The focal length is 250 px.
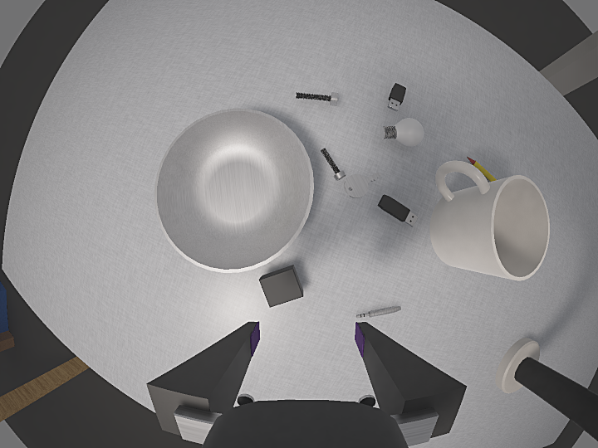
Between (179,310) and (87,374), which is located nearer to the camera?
(179,310)

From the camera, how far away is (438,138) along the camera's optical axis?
0.812 ft

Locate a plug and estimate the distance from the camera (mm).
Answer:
(397, 210), 237 mm

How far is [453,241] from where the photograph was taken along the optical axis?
0.199 metres

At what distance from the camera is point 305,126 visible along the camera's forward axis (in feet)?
0.817

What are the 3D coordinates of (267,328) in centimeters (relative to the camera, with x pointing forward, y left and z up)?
(24.3, 3.2, -10.9)

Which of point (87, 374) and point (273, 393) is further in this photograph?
point (87, 374)

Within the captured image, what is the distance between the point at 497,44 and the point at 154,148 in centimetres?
56.5

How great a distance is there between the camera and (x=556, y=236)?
242 mm

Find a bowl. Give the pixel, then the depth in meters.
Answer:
[233,190], 0.244 meters

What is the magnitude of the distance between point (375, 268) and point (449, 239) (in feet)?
0.264

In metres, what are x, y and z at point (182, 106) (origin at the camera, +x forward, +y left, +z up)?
(0.252, 0.139, 0.140)

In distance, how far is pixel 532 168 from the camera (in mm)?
245

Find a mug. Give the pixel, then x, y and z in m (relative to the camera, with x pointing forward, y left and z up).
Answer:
[474,219], at (0.166, -0.142, 0.004)

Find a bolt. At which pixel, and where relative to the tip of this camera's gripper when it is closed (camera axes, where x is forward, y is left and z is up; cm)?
(333,165), offset (9.1, -2.9, 12.6)

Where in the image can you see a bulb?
[404, 132]

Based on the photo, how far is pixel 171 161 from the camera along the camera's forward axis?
21.9 centimetres

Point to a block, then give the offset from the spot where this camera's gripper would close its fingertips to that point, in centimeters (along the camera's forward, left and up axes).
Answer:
[281,286], offset (7.2, 2.1, 1.2)

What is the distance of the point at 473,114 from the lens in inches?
9.78

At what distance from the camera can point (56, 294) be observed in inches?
9.68

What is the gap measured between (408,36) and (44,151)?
60.4cm

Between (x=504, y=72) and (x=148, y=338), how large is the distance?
2.113ft
